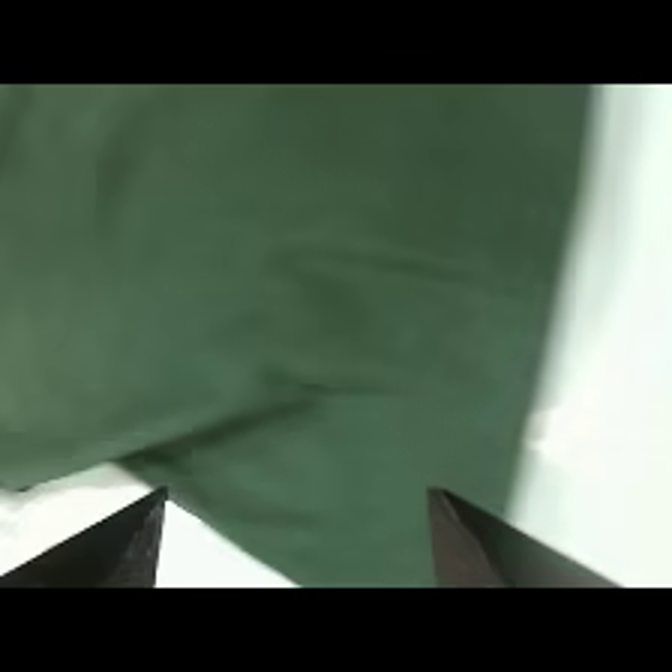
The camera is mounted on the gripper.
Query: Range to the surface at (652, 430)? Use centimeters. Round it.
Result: 21 cm
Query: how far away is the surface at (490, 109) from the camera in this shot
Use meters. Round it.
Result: 0.21 m
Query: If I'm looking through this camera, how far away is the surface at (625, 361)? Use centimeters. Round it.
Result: 21 cm
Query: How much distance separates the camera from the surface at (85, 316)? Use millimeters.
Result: 332 mm
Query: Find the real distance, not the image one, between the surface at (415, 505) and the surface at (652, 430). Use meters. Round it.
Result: 0.09 m
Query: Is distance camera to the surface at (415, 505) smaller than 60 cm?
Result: Yep
